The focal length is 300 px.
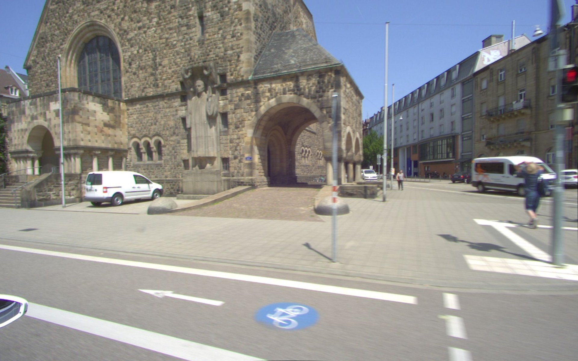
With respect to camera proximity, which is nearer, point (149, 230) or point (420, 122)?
point (149, 230)

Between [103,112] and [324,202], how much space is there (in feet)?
56.9

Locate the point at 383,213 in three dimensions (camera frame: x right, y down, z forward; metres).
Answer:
(3.46, 0.95, 10.83)

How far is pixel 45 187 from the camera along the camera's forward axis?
16743 mm

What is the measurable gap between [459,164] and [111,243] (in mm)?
53517

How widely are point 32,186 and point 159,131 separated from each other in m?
7.59

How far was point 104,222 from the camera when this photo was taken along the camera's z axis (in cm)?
1047

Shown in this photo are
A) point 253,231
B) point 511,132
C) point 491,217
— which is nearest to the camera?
point 253,231

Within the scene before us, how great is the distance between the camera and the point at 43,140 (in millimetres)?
21021

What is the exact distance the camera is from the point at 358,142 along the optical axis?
818 inches

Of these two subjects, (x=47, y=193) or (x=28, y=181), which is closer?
(x=47, y=193)

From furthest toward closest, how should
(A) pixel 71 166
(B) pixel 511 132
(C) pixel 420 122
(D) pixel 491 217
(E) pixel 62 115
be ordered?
1. (C) pixel 420 122
2. (B) pixel 511 132
3. (A) pixel 71 166
4. (E) pixel 62 115
5. (D) pixel 491 217

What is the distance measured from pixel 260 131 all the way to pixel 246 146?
1.37m

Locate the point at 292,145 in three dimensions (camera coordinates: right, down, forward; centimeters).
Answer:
(23, -305, 2329)

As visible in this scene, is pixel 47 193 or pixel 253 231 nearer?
pixel 253 231

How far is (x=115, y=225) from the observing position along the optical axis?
32.2ft

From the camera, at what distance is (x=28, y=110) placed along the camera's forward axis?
20099 mm

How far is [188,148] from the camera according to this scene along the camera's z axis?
1958 cm

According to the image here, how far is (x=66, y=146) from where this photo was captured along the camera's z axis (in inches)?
738

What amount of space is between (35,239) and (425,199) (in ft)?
52.8

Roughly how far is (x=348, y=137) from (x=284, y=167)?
5924mm

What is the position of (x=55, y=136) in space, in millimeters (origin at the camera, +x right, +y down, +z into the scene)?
(-17918, -3642, 22619)

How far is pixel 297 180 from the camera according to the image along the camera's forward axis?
95.0 feet
